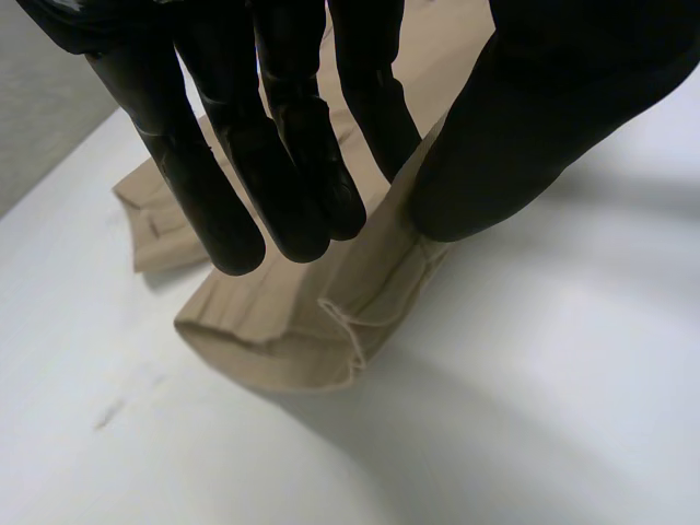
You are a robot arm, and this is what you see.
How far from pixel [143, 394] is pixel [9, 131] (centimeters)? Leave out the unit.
60.0
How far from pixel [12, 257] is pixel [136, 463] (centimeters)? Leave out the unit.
46.5
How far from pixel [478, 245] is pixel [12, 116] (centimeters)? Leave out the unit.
76.3
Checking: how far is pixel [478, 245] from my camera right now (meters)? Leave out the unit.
0.278
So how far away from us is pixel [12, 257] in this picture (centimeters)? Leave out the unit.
59.4
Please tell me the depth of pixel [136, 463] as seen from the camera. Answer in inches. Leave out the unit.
11.6
